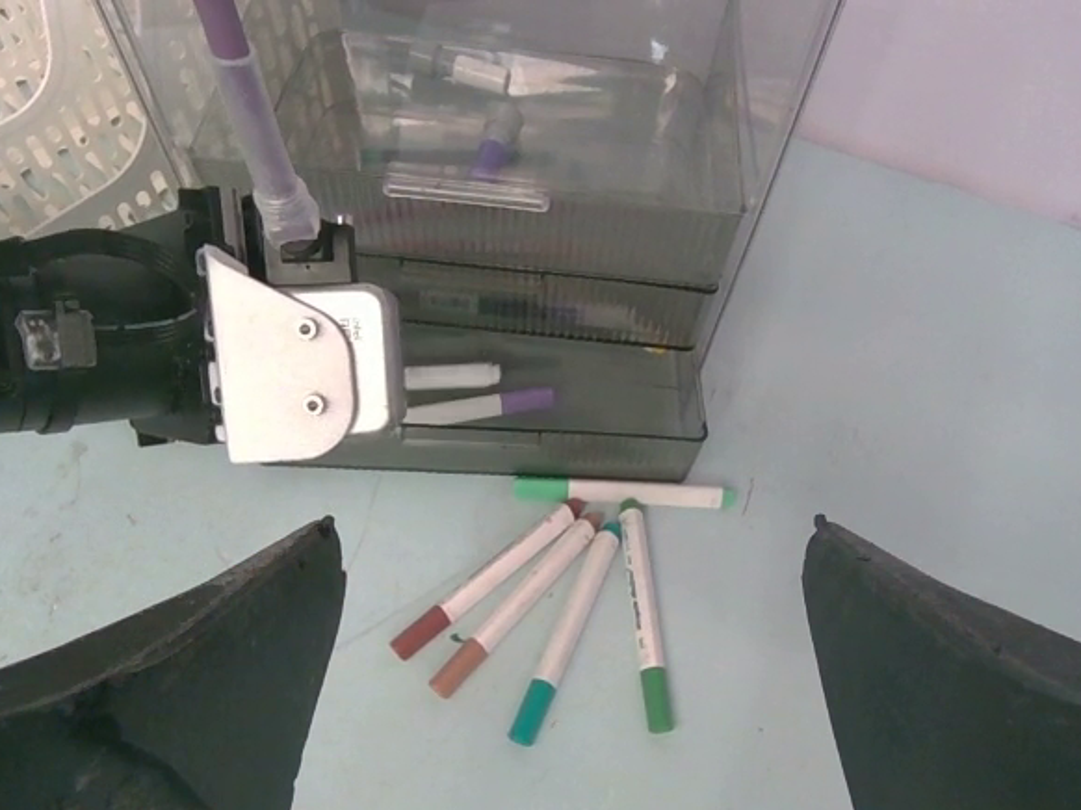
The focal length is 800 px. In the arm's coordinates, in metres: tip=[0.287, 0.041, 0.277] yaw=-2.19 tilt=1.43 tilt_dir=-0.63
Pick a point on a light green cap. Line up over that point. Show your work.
Light green cap: pixel (532, 487)
Spot straight below the gripper: (532, 768)
Error right in the image ≈ -0.005 m
Error up in the image ≈ 0.144 m
Image right, in the arm's axes = (cos(yaw), sin(yaw)) = (cos(-2.19), sin(-2.19)) = (-0.580, -0.814)
Image up, in the arm's axes = (-sin(yaw), cos(yaw)) = (0.814, -0.580)
Move = error right · image right + error up · image up = -0.005 · (-0.580, -0.814) + 0.144 · (0.814, -0.580) = (0.120, -0.079) m
Goal = tip + move = (0.287, 0.041) + (0.120, -0.079) = (0.407, -0.038) m
Distance to move = √(0.120² + (-0.079)²) = 0.144 m
Lined up already (within 0.02 m)? 0.144 ≥ 0.02, so no
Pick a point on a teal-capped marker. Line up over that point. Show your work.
Teal-capped marker: pixel (604, 547)
Spot straight below the gripper: (532, 768)
Error right in the image ≈ 0.034 m
Error up in the image ≈ 0.109 m
Image right, in the arm's axes = (cos(yaw), sin(yaw)) = (cos(-2.19), sin(-2.19)) = (-0.580, -0.814)
Image up, in the arm's axes = (-sin(yaw), cos(yaw)) = (0.814, -0.580)
Move = error right · image right + error up · image up = 0.034 · (-0.580, -0.814) + 0.109 · (0.814, -0.580) = (0.069, -0.091) m
Goal = tip + move = (0.287, 0.041) + (0.069, -0.091) = (0.356, -0.050) m
Distance to move = √(0.069² + (-0.091)²) = 0.114 m
Lined up already (within 0.02 m)? 0.114 ≥ 0.02, so no
